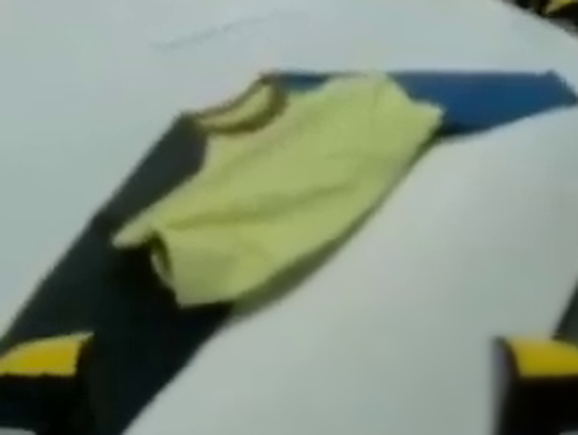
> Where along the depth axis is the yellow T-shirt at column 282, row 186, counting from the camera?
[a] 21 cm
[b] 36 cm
b
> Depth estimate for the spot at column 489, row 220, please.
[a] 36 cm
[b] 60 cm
a
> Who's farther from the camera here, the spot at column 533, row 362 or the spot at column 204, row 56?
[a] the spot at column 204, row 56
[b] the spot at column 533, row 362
a
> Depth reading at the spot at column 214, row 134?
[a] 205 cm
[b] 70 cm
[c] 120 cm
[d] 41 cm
d
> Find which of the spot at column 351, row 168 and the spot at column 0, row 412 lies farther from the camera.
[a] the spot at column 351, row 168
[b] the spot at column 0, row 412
a
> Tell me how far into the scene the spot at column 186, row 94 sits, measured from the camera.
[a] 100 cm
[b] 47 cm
b
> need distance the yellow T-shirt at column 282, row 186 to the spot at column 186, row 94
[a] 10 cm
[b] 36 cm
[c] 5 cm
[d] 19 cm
d
